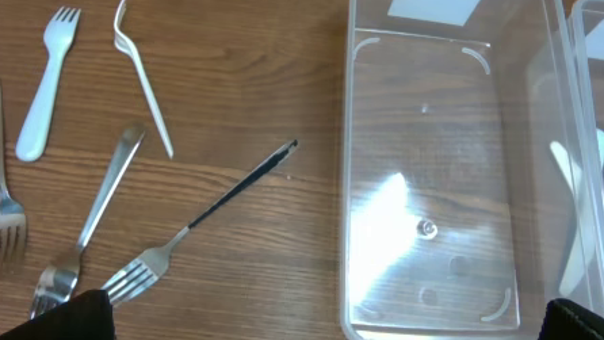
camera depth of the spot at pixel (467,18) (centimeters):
43
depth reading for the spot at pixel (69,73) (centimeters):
41
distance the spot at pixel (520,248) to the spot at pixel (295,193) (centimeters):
21
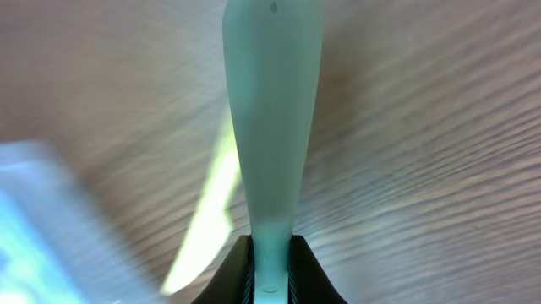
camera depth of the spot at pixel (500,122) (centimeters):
16
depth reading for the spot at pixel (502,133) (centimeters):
17
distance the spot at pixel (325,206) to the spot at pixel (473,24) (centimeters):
14
